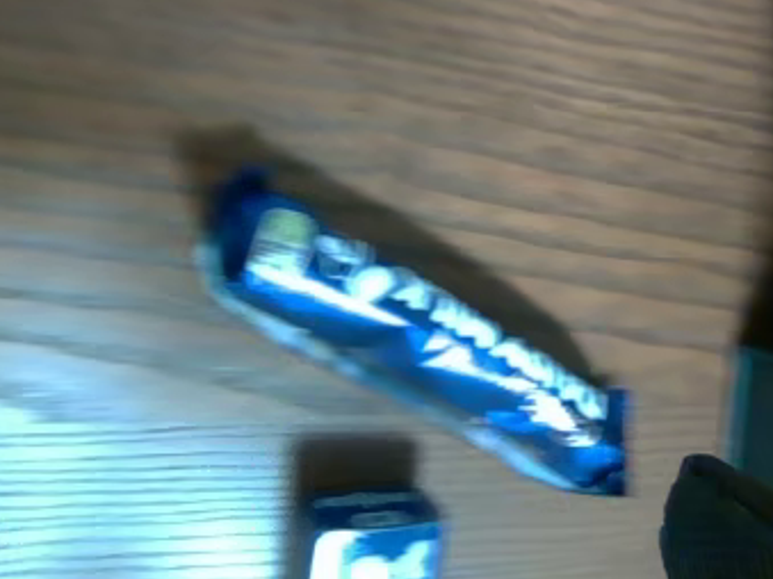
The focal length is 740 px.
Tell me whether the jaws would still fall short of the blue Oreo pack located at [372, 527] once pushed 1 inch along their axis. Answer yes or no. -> Yes.
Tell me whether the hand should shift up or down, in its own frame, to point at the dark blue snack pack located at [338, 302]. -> Down.
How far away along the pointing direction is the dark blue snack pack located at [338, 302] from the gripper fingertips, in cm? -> About 8.4 centimeters.
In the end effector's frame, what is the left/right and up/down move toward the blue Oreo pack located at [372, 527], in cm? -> 1.5 centimeters to the right and 8.5 centimeters down.
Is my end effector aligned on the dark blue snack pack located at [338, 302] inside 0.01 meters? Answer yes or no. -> No.
